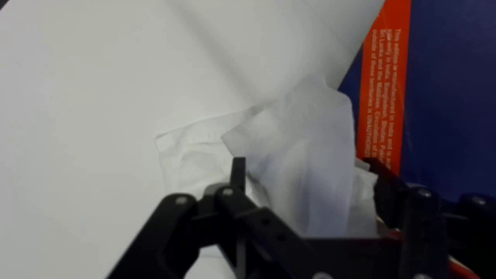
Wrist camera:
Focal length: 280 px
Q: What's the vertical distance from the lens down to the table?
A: 222 mm.
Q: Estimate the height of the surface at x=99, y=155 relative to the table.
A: 0 mm.
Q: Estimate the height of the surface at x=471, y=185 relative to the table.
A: 46 mm.
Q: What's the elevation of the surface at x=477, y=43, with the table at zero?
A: 44 mm.
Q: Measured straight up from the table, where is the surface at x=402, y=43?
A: 44 mm.
